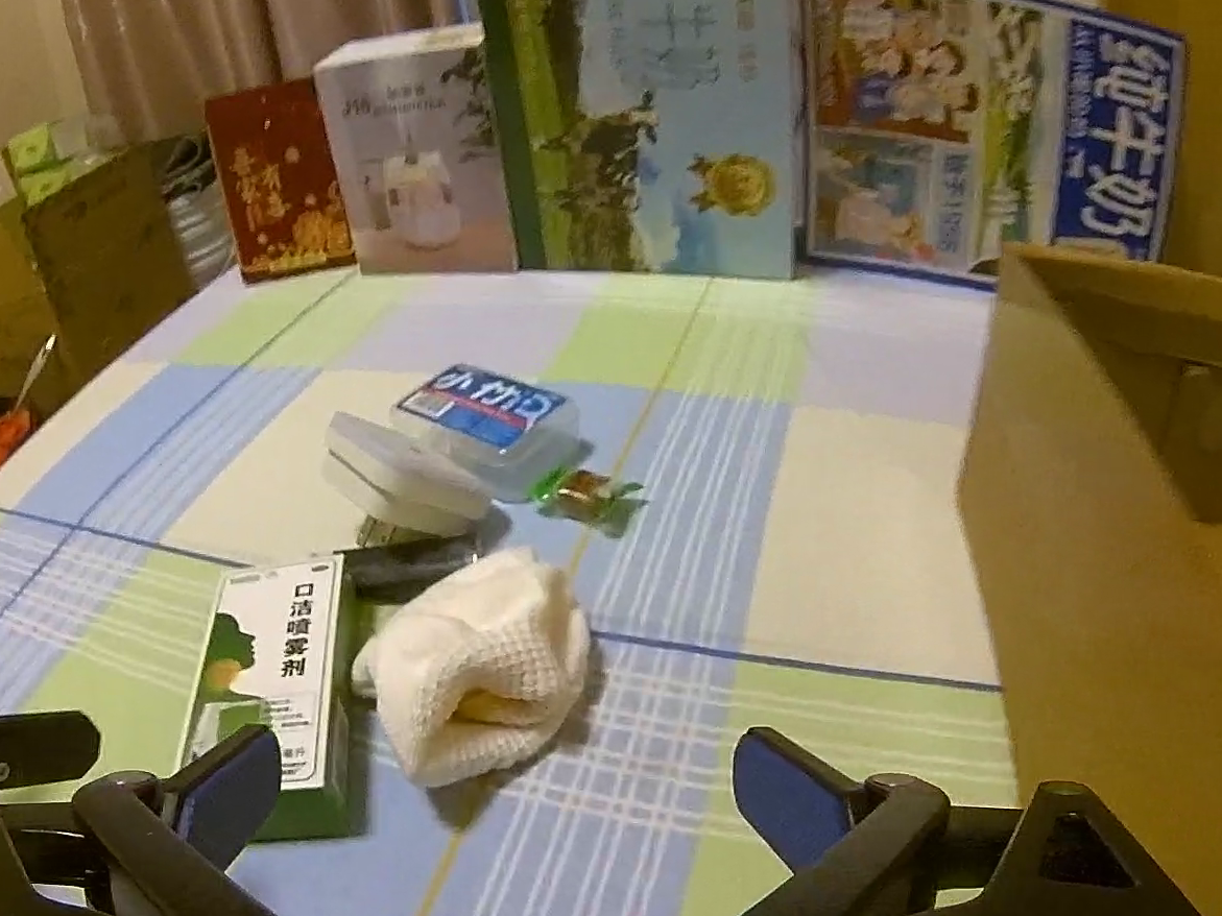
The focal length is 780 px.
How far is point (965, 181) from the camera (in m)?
0.422
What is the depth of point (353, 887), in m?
0.231
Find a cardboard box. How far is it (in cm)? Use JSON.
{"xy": [1154, 455], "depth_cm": 13.5}
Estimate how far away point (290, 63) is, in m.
1.309
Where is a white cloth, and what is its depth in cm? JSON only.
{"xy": [476, 672], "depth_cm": 23.7}
